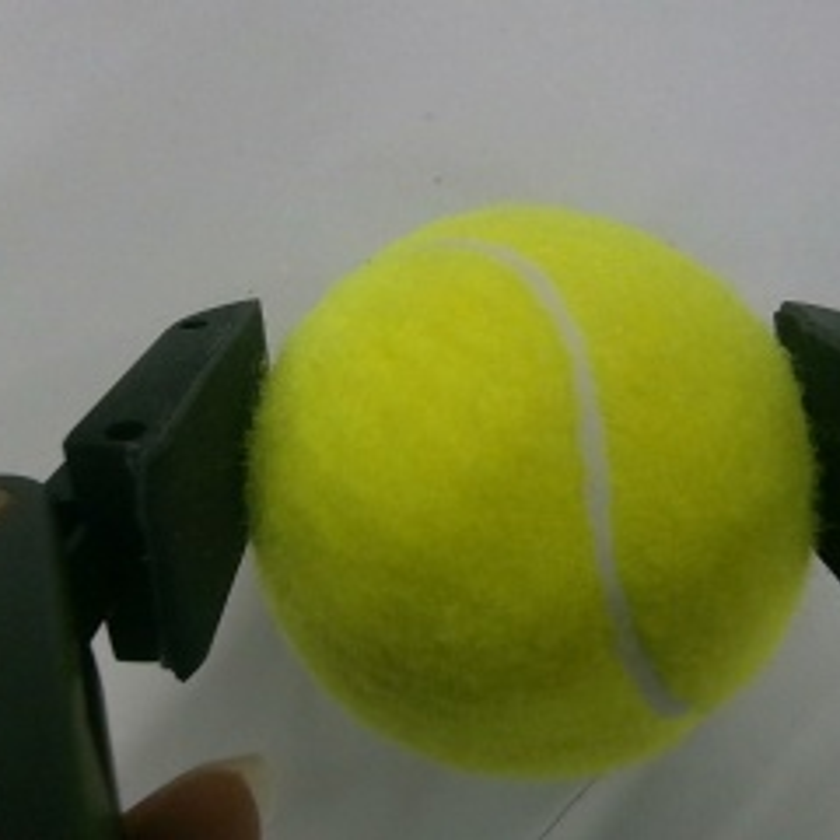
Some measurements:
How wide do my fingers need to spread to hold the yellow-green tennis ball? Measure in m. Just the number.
0.066
